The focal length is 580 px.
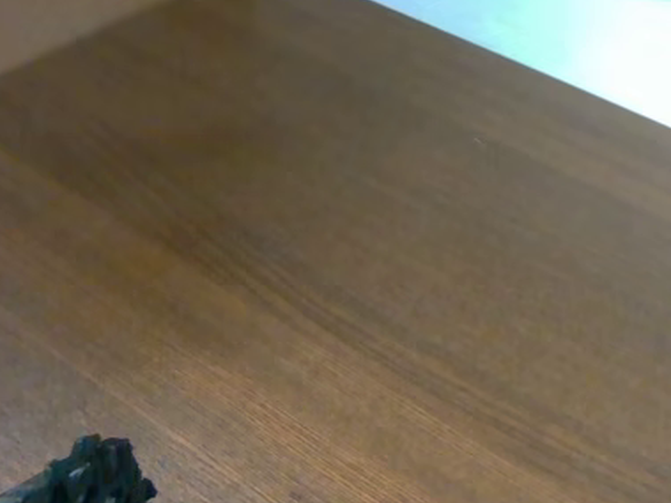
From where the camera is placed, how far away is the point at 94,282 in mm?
405

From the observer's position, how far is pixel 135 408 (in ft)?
1.135

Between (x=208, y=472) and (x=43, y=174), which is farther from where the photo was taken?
(x=43, y=174)

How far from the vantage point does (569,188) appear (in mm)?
488

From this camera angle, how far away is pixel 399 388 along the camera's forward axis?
1.169 feet

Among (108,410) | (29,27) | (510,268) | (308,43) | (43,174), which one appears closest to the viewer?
(108,410)

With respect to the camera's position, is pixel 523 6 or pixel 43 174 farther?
pixel 523 6

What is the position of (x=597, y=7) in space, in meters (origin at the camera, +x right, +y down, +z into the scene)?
(0.257, -0.240, 0.537)

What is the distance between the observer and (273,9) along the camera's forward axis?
658mm

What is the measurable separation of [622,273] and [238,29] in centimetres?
45.7

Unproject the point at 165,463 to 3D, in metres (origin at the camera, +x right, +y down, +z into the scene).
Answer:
(-0.091, 0.115, 0.325)

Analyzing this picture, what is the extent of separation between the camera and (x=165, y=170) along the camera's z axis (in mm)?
479

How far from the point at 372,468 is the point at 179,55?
0.443m

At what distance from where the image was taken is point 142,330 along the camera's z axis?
38.1cm

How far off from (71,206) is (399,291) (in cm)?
24.7

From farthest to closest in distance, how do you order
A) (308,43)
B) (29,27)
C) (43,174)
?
(308,43) → (29,27) → (43,174)

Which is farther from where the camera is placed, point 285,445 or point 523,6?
point 523,6

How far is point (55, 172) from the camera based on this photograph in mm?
472

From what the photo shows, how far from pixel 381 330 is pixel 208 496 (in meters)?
0.144

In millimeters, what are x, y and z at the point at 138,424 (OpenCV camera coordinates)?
(-109, 98, 340)

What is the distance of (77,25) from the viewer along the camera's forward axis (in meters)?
0.593

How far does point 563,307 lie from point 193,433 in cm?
26.2

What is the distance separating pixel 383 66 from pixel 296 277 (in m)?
0.288
